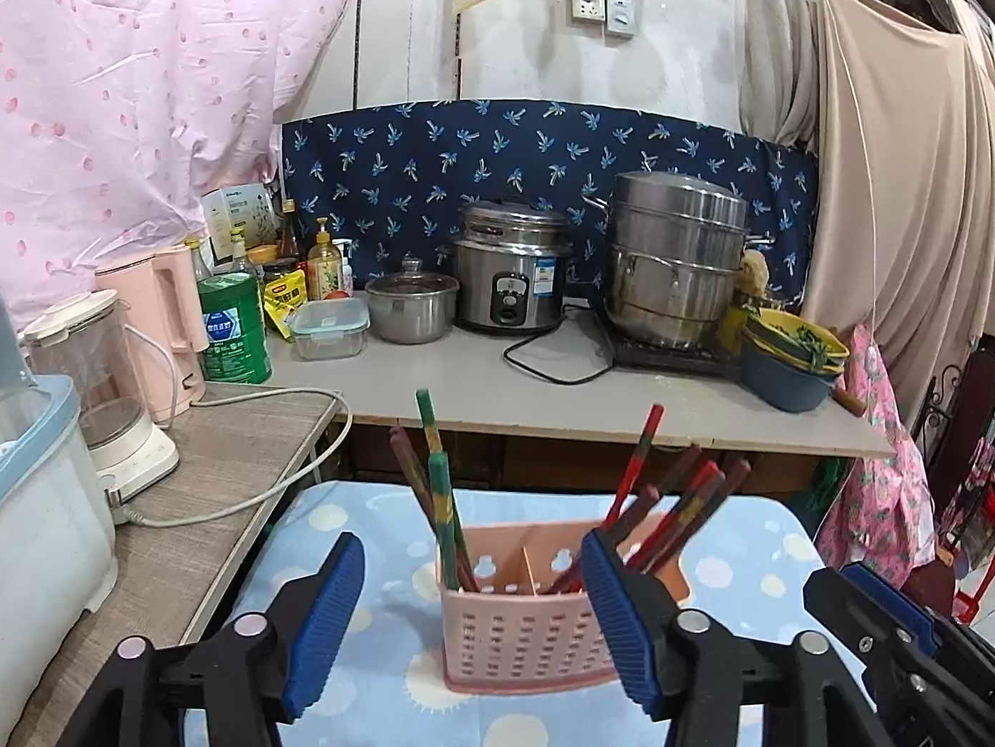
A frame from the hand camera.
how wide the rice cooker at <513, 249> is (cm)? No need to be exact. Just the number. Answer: 23
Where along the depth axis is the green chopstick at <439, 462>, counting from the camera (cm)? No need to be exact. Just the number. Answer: 19
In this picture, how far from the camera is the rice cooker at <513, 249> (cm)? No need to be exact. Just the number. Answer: 78
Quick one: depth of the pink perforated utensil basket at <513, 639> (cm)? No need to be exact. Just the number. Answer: 27
